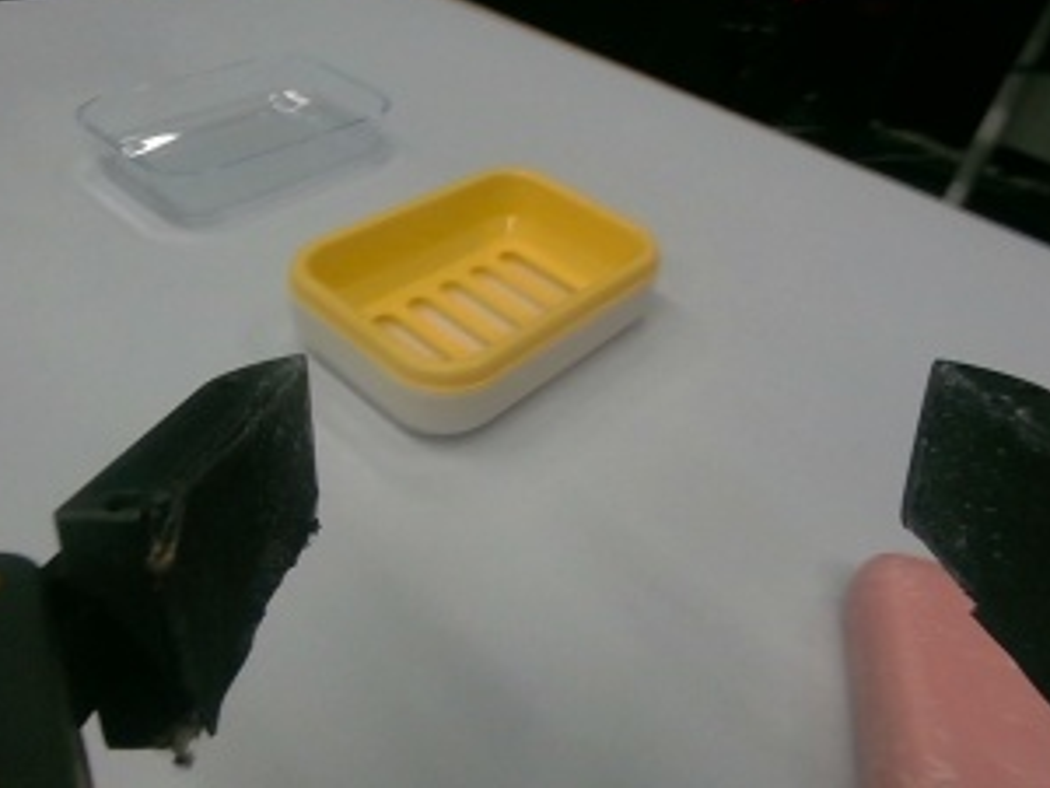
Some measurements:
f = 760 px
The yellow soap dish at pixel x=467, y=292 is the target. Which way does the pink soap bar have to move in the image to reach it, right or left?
left
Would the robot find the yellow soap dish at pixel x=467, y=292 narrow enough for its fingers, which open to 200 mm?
yep
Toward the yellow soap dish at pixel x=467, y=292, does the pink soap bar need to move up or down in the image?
up
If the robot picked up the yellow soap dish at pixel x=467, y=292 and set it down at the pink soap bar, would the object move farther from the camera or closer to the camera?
closer
